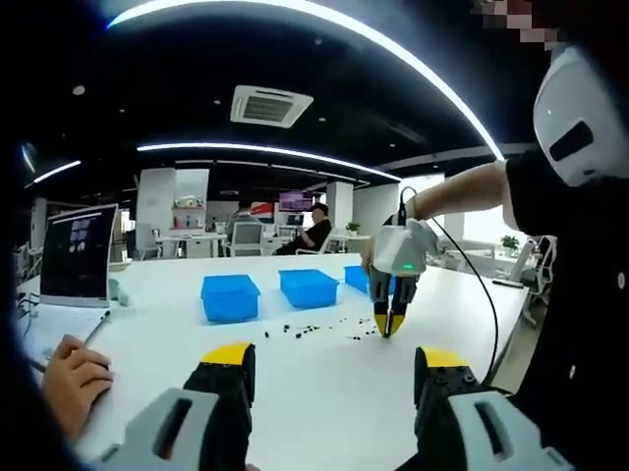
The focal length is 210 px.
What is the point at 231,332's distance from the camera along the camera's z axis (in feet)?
1.035

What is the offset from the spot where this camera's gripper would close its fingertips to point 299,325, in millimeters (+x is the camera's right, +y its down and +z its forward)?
(-54, 85, 247)

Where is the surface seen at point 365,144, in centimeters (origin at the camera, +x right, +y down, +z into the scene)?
(65.5, -198.4, 336.8)

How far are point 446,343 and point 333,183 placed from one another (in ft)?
16.667

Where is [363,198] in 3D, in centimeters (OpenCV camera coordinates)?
(89.6, -144.5, 528.8)

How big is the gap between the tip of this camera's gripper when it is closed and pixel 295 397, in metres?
0.131

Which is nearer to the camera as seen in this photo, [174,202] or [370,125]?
[370,125]

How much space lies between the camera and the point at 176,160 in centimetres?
346.1

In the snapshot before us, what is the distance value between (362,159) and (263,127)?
7.328ft

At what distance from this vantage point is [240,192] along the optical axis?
15.025 feet

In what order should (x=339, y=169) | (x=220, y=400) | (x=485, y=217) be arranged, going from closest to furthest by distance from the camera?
(x=220, y=400) < (x=485, y=217) < (x=339, y=169)

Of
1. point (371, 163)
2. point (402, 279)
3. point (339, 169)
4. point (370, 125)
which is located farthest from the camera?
point (339, 169)

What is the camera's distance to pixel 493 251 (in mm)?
1554

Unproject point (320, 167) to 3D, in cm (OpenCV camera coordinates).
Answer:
(-19.5, -203.4, 459.0)

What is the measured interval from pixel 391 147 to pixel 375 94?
1600mm

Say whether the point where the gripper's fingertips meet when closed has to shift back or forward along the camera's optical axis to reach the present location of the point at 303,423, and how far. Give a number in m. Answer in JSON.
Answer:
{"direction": "forward", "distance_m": 0.025}

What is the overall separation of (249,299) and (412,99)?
9.026 feet

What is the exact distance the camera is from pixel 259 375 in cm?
21.8

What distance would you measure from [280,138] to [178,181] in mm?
2211

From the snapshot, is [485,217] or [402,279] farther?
[485,217]

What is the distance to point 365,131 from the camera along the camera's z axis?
2884mm

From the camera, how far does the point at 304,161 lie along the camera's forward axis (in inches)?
170.84

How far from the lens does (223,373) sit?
0.070 metres

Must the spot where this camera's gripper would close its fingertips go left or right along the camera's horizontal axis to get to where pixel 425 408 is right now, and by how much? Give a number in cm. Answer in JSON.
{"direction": "right", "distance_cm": 4.2}

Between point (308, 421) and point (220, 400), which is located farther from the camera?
point (308, 421)

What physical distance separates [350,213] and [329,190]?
30.63 inches

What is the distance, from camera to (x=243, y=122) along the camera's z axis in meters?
2.296
